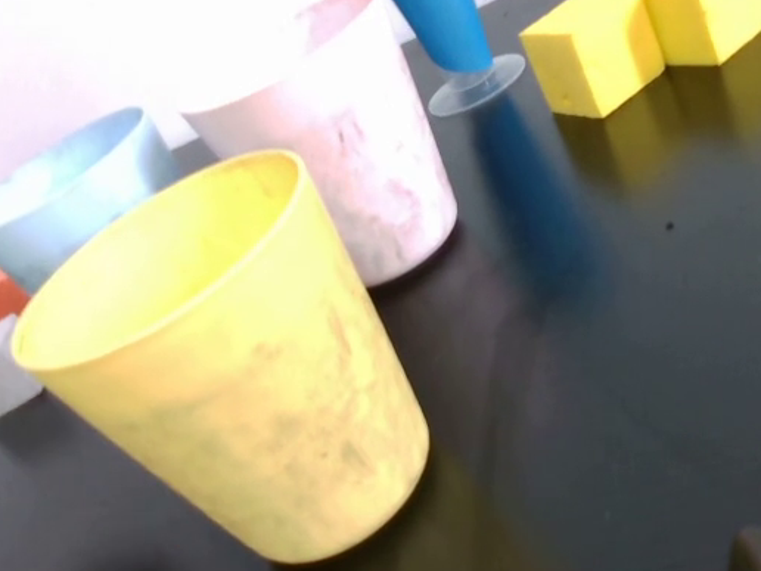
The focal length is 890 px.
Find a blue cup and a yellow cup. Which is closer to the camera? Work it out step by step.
Blue cup: pixel (112, 163), depth ≈ 30.7 cm
Yellow cup: pixel (211, 332), depth ≈ 18.2 cm
Compare the depths: 18.2 < 30.7
Answer: yellow cup
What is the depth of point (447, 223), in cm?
33.8
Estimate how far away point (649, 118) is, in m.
0.34
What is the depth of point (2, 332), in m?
0.41
